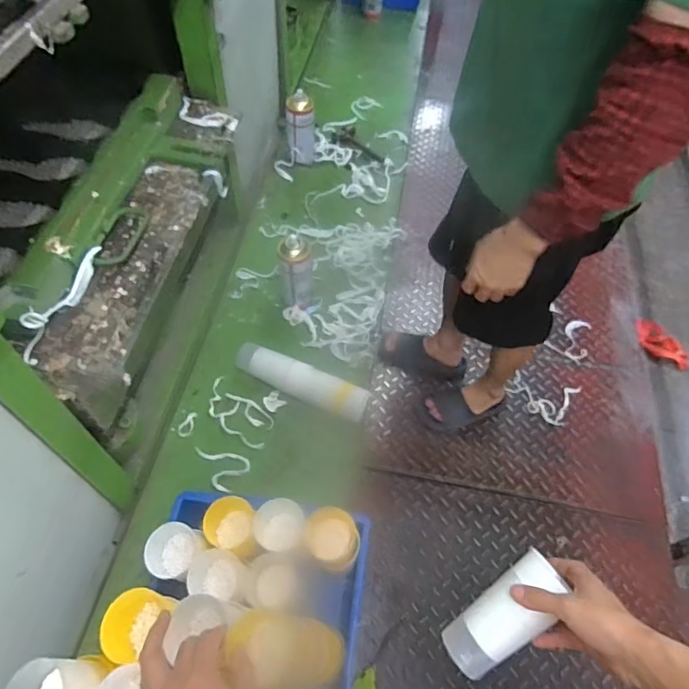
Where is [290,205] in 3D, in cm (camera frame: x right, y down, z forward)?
(-12.5, -32.1, 119.4)

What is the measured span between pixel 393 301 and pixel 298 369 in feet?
2.292

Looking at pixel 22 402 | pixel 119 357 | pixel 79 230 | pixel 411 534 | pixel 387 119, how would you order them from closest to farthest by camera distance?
pixel 22 402
pixel 119 357
pixel 79 230
pixel 411 534
pixel 387 119

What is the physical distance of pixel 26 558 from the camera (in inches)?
21.27

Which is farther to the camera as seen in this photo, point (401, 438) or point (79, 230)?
point (401, 438)

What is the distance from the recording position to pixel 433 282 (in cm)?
160.2

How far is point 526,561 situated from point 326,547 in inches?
8.86

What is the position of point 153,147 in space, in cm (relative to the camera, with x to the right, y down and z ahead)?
(-29.0, -29.9, 78.3)

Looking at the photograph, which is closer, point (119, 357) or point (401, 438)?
point (119, 357)

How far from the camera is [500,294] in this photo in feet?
2.462

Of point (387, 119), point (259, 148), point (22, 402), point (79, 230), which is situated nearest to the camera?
point (22, 402)

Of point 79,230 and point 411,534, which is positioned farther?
point 411,534

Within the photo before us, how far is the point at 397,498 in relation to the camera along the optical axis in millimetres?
1211

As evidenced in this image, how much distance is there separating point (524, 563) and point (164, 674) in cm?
35.7

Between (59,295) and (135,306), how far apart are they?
0.086m

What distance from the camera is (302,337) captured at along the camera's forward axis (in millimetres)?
1004

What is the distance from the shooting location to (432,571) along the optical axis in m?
1.122

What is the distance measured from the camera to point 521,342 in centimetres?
103.5

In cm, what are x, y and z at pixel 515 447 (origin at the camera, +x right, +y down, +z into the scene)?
(43.4, 26.1, 130.6)

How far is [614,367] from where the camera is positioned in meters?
1.435

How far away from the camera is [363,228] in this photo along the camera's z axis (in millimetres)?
1148

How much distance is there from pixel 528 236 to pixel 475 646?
0.480 m

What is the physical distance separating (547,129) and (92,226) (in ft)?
2.019
